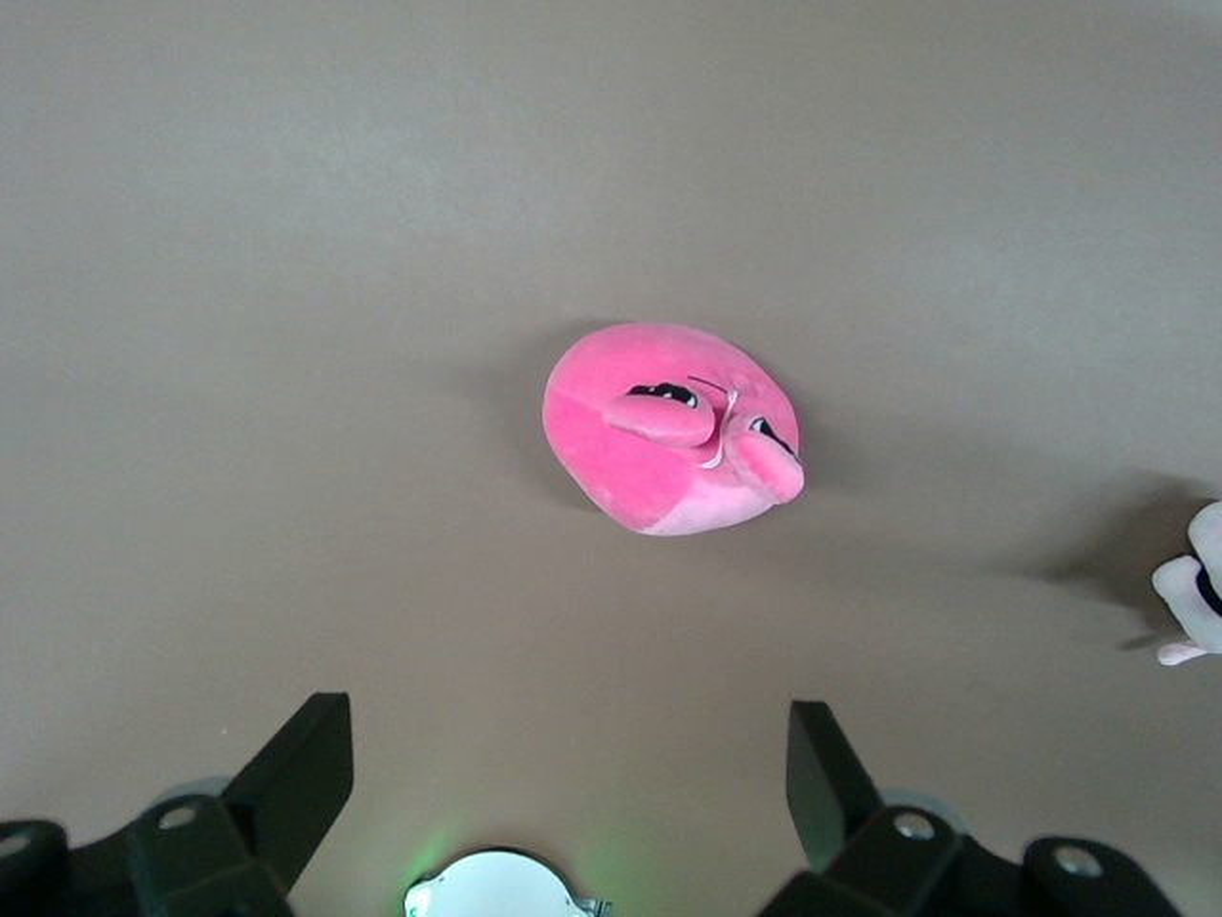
How wide should I open the fingers to get around the pink toy seen at (669, 425)? Answer: That'd be about 6.8 inches.
